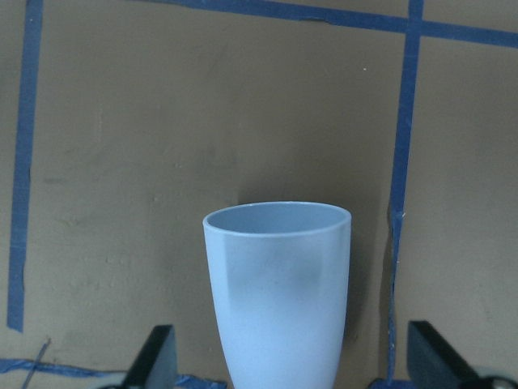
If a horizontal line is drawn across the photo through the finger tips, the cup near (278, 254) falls above it.
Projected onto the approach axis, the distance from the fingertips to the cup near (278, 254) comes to 14 mm.
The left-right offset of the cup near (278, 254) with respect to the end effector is 4 mm left.
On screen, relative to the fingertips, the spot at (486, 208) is higher.
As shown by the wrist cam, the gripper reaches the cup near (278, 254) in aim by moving up.
